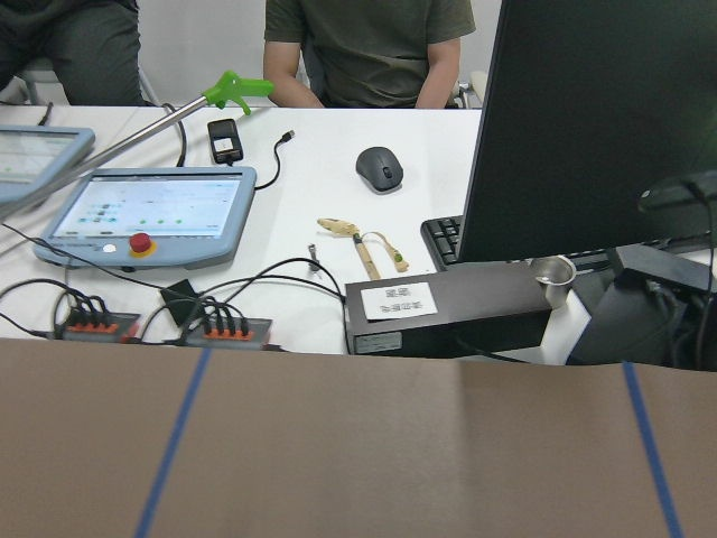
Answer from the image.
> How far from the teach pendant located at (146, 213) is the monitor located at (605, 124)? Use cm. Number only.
64.7
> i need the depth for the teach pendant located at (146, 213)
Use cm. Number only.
79.6
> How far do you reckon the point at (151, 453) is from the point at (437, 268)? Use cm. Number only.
43.3
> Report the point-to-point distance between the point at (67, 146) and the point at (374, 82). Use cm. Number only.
71.6
